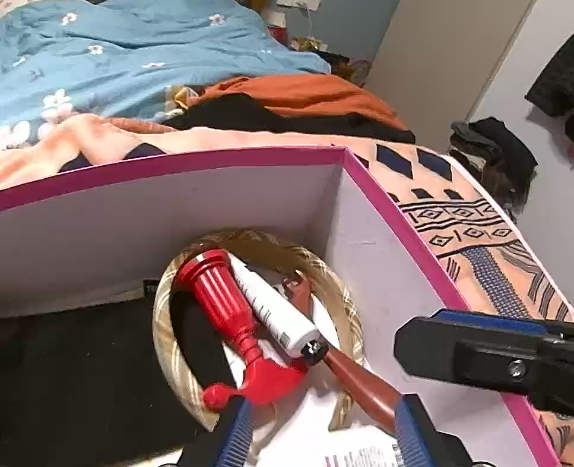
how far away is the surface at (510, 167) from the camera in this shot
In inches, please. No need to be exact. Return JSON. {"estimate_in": 51}
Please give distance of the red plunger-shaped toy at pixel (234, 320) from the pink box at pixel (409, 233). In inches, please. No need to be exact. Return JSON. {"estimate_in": 4}
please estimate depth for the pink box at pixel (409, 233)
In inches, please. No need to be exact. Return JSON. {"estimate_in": 8}
